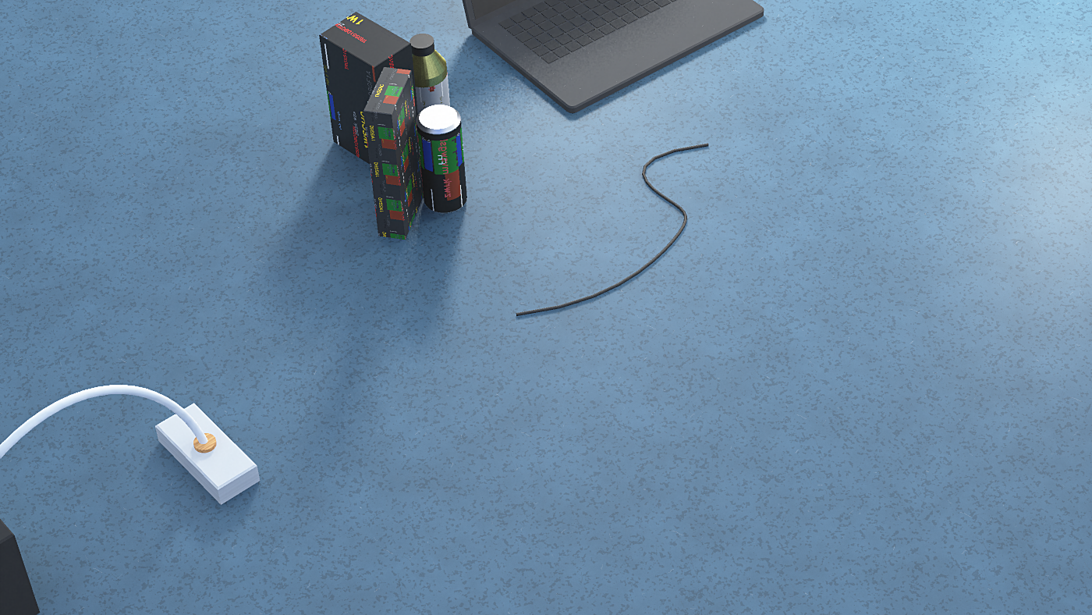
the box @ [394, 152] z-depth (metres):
2.48
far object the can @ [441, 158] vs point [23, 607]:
can @ [441, 158]
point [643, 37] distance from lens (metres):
2.83
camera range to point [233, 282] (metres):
2.54
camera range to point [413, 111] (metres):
2.53
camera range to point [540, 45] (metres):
2.82
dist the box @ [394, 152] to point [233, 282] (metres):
0.25
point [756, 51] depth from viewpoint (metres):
2.81
